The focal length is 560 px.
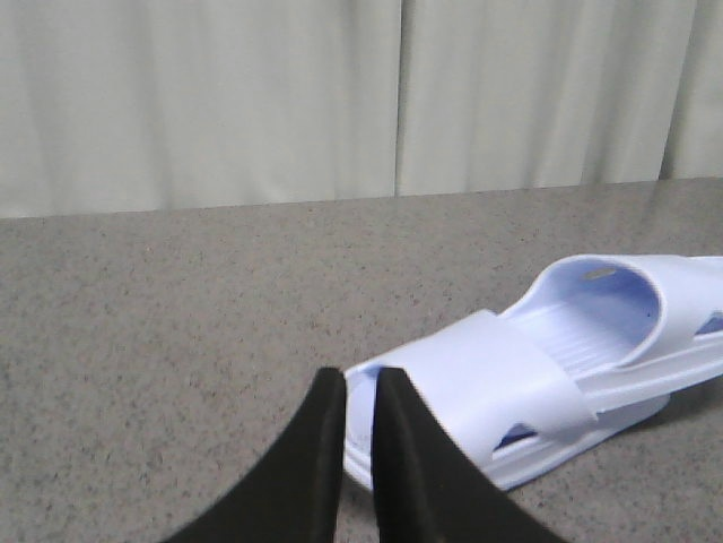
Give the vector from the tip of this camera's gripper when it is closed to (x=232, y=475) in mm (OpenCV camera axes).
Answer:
(-67, 84, 174)

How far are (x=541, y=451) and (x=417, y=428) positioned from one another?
23.0cm

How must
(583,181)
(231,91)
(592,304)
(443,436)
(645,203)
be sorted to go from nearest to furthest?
1. (443,436)
2. (592,304)
3. (231,91)
4. (645,203)
5. (583,181)

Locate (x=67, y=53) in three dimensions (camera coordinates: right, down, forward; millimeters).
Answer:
(-253, -167, 482)

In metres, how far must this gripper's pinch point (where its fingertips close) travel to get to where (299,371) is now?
0.256

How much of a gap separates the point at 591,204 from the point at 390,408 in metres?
0.645

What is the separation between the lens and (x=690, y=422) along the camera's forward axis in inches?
13.76

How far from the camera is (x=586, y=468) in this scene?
0.310m

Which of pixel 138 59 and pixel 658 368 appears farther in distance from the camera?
pixel 138 59

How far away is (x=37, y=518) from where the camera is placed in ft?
0.854

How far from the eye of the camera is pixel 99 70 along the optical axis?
0.498 m

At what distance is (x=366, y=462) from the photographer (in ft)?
0.863

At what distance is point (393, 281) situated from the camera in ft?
1.561

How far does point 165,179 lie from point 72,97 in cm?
10.8

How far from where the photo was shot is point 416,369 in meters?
0.297

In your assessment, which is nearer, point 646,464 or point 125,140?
point 646,464

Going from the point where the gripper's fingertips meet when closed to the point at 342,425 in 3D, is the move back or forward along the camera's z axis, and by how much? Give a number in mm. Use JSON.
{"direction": "back", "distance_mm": 27}

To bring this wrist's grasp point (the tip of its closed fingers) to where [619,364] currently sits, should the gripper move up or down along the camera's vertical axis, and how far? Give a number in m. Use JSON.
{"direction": "down", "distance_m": 0.027}

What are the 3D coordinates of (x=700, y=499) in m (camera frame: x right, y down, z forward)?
(0.180, 0.133, 0.298)

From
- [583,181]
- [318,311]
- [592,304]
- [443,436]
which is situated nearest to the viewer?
[443,436]

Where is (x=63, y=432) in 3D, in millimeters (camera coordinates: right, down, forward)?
(-163, 100, 308)

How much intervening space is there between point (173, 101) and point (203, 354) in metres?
0.276

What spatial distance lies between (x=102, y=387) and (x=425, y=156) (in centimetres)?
41.9

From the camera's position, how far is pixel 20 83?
47.6 centimetres

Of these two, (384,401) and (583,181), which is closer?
(384,401)

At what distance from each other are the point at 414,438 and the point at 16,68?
51.9 centimetres

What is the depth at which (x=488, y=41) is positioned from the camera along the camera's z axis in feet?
1.995
